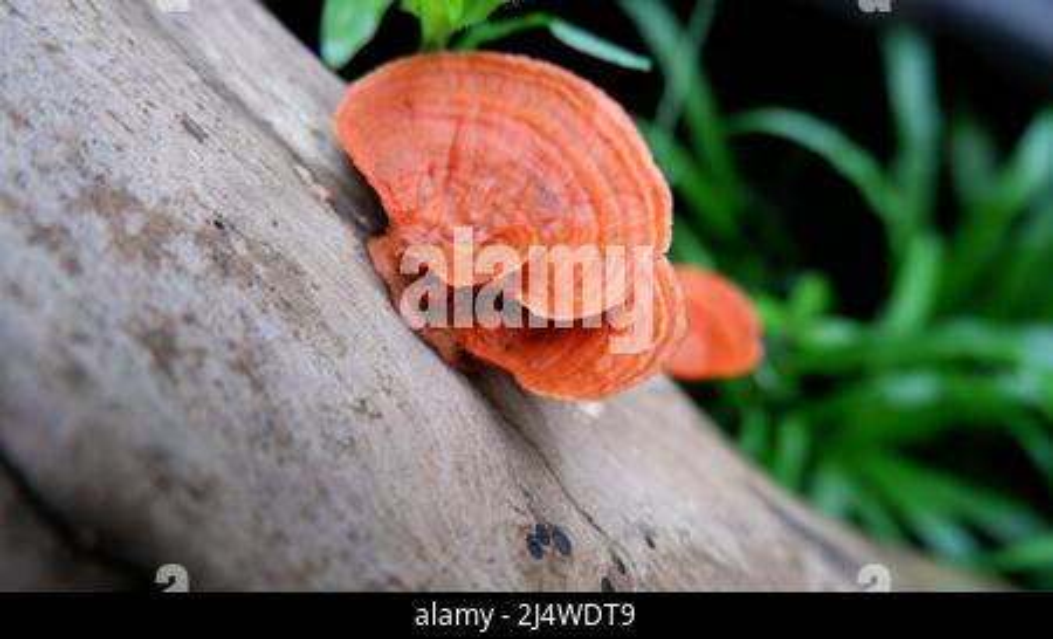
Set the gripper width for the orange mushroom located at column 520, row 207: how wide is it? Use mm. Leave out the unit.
59

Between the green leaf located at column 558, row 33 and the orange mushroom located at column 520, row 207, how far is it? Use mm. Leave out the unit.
44

